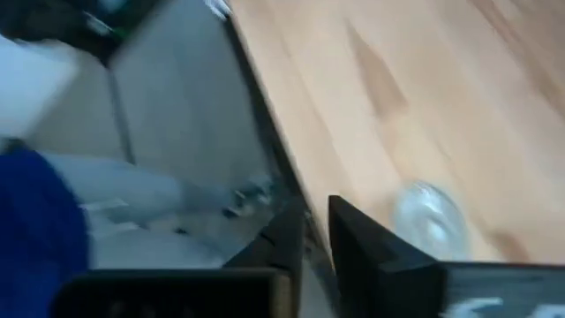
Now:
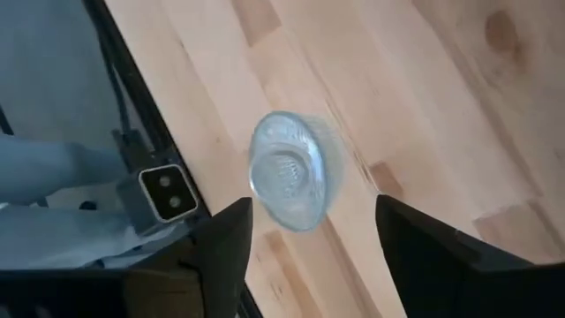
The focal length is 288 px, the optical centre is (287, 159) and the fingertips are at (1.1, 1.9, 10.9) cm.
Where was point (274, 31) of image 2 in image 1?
[401, 112]
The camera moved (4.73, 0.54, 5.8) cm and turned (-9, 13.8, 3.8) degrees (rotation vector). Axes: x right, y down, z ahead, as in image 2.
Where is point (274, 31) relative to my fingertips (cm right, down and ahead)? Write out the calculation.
Same point in image 1: (401, 112)
Lens distortion: small
Without the rotation = (401, 112) rotated by (9, -13.8, -3.8) degrees = (325, 63)
Parallax in x = 325 - 274 = 51 px
Pixels from centre = 325 - 287 = 38 px
Depth = (focal length * move right - pixels from centre * move ahead) / parallax = (288 * 4.73 - 38 * 5.8) / 51 = (1362.24 - 220.4) / 51 = 1141.84 / 51 = 22.4 cm
Right of the camera = (x - centre x) * depth / focal length = (274 - 287) * 22.4 / 288 = -1.0 cm
Down from the camera = (y - centre y) * depth / focal length = (31 - 159) * 22.4 / 288 = -10.0 cm
From the fingertips = (right, down, depth) - fingertips = (-1.0, -10.0, 22.4) - (1.1, 1.9, 10.9) = (-2.1, -11.9, 11.5) cm
If I closed now, would that point be between the fingertips? no
